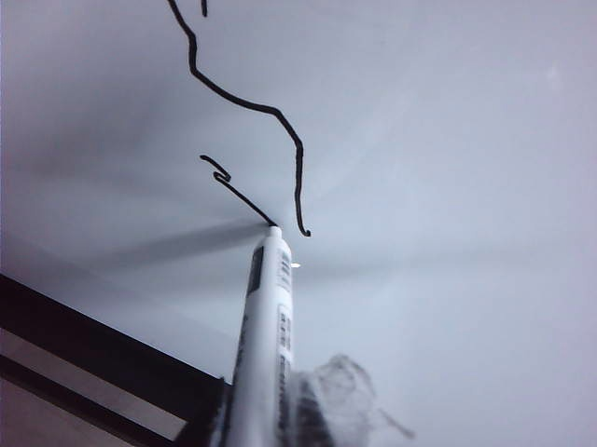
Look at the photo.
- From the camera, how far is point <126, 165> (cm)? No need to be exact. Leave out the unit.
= 20
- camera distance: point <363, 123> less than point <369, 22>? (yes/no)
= no
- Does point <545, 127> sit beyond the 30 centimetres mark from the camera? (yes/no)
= no
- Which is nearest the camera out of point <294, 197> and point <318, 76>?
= point <318, 76>
